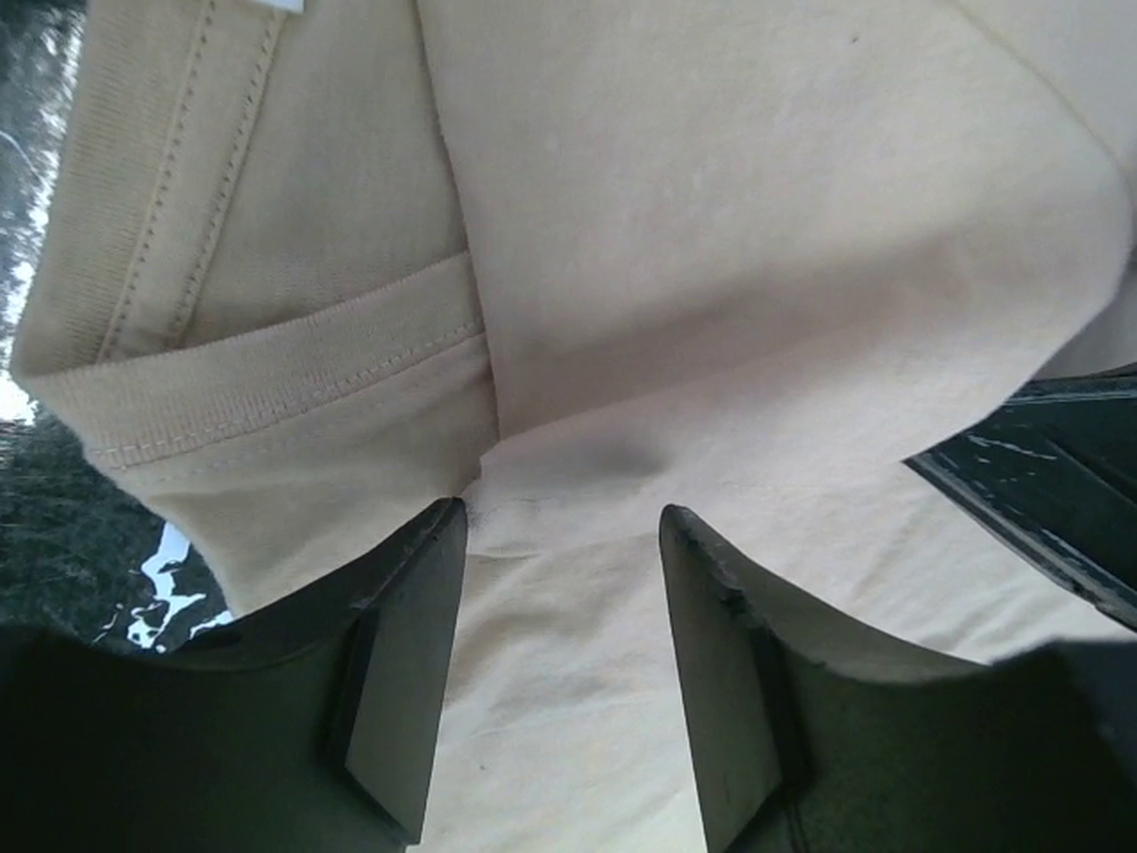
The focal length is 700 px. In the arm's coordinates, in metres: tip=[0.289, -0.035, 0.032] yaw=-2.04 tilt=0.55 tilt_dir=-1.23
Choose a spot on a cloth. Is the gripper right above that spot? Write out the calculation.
Cloth: at (587, 265)
Going straight down, the gripper lands at: (549, 504)
Gap right in the image: about 0.012 m
Gap up in the image: about 0.051 m
Image right, in the arm's axes = (cos(yaw), sin(yaw)) = (cos(-2.04), sin(-2.04)) = (-0.452, -0.892)
Image up, in the arm's axes = (-sin(yaw), cos(yaw)) = (0.892, -0.452)
Move = gap right * image right + gap up * image up = 0.012 * (-0.452, -0.892) + 0.051 * (0.892, -0.452) = (0.040, -0.034) m
Target = tip + move = (0.289, -0.035) + (0.040, -0.034) = (0.329, -0.069) m
Distance to move = sqrt(0.040^2 + (-0.034)^2) = 0.052 m
Lined up (within 0.02 m)? 0.052 >= 0.02, so no
